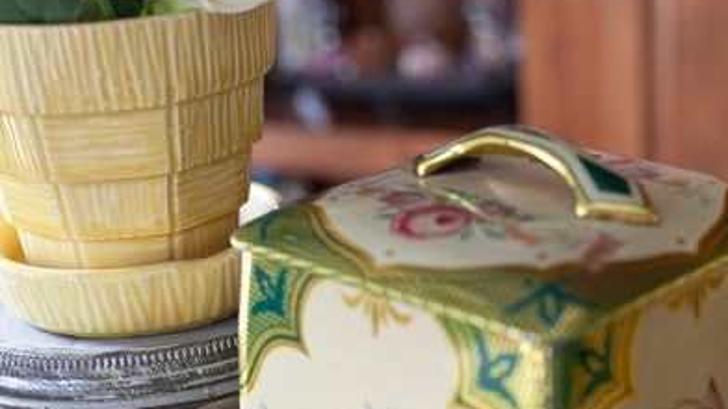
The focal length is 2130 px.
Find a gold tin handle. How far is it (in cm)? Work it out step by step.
Pixel: (561, 160)
Endpoints: (418, 155), (654, 207)
Size in pixels = sqrt((654 - 418)^2 + (207 - 155)^2) = 242 px
Physical size: about 6.3 cm
Depth = focal length * physical size / size in pixels = 2130 * 6.3 / 242 = 55.5 cm
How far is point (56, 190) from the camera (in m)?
0.623
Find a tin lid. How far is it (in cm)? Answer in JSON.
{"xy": [524, 227], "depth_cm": 54.2}
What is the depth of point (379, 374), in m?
0.541
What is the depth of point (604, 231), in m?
0.539
